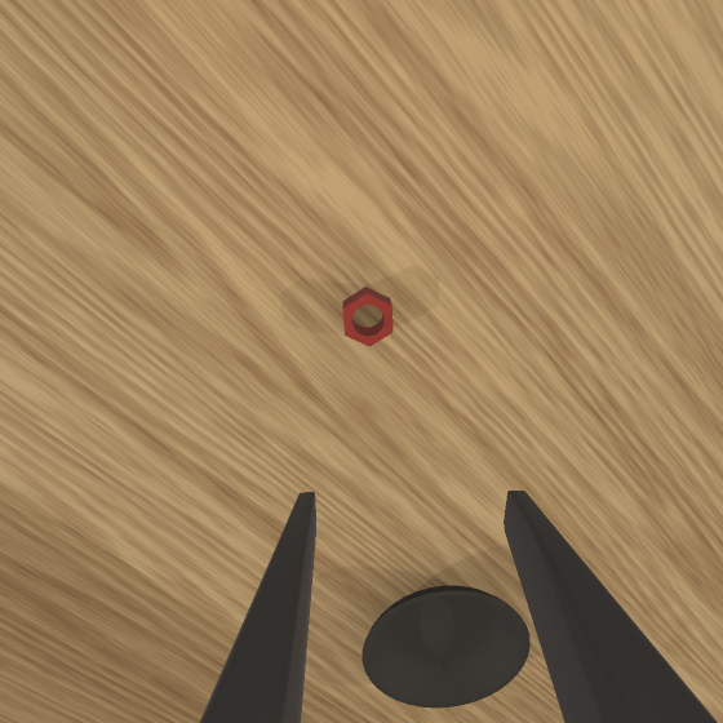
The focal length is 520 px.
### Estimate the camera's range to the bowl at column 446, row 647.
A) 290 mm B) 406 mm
A

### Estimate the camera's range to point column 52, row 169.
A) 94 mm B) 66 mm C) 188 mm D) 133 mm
C

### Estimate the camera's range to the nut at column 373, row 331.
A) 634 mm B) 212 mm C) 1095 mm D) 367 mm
B

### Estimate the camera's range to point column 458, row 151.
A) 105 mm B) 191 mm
B

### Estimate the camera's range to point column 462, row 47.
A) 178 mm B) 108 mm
A

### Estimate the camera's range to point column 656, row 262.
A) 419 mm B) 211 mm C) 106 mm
B

